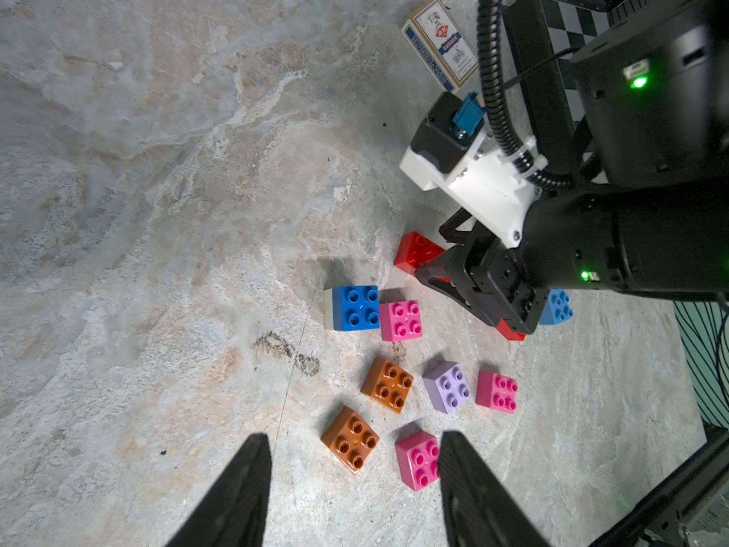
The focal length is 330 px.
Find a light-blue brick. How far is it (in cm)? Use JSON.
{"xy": [558, 308], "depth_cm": 39.0}
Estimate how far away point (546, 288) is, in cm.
22.7
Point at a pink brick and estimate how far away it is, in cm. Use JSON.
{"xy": [417, 460], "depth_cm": 27.4}
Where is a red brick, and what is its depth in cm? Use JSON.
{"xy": [417, 252], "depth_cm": 30.8}
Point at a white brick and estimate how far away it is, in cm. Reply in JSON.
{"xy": [328, 310], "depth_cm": 26.9}
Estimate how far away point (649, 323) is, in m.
0.507
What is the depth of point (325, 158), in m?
0.302
